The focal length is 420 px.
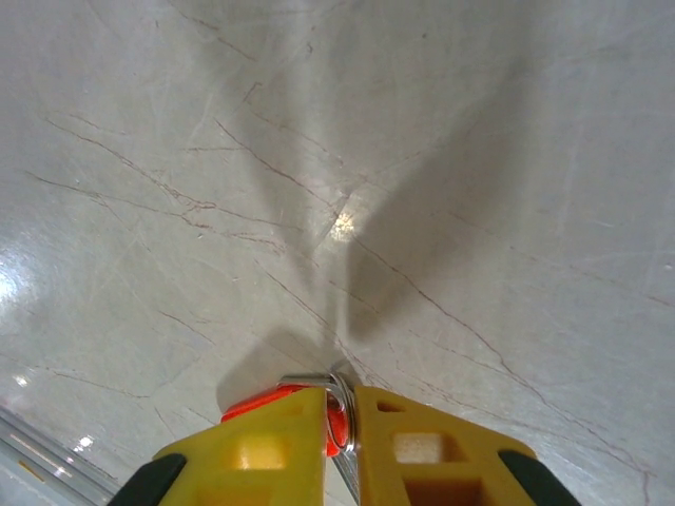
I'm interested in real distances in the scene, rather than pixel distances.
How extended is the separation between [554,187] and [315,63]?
0.042 meters

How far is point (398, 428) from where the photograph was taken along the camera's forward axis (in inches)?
2.82

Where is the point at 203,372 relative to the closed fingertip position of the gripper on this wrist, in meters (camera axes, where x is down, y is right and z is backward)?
(0.000, -0.040, -0.030)

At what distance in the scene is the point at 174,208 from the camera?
96 millimetres

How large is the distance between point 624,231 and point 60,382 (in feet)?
0.645

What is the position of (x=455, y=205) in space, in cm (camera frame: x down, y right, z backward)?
(-0.8, 2.0, -6.9)

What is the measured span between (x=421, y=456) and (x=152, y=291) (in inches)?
3.20

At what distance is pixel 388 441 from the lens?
0.068 metres

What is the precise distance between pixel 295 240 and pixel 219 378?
0.191 feet

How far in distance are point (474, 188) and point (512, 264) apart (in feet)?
0.049

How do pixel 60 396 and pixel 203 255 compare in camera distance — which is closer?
pixel 203 255

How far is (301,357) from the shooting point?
102mm

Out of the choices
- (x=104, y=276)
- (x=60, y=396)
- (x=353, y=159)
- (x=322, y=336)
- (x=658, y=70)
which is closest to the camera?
(x=658, y=70)

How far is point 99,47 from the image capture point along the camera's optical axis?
0.272 feet

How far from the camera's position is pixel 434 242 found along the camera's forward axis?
7.4 cm

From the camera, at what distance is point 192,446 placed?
6.7 centimetres

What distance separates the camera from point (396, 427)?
2.83 inches

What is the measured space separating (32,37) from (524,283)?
0.112 meters

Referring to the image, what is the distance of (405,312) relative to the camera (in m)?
0.083

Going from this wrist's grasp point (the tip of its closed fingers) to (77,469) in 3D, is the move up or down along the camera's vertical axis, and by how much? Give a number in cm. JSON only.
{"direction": "down", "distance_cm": 7.5}

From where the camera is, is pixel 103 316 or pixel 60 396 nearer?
pixel 103 316

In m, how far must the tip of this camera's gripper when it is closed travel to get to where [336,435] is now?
0.018

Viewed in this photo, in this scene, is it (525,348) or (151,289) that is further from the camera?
(151,289)

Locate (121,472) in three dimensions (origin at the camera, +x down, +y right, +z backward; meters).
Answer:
(0.100, -0.096, -0.188)

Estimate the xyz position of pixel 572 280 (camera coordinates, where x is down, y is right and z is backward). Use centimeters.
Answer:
(0.4, 3.9, -6.7)

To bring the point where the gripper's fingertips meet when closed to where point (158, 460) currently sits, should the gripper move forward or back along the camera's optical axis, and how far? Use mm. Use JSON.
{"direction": "back", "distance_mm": 29}

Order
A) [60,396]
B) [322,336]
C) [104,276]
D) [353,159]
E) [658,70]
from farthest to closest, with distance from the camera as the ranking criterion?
[60,396] > [104,276] > [322,336] > [353,159] > [658,70]
